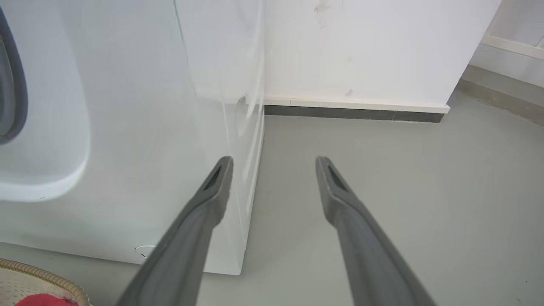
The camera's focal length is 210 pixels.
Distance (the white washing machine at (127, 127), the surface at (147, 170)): 5.1 cm.
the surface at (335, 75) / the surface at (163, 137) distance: 68.1 cm.
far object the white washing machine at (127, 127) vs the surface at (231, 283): The surface at (231, 283).
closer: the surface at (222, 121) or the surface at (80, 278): The surface at (222, 121).
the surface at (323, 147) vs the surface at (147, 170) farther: The surface at (323, 147).
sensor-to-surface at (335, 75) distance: 72.2 cm.
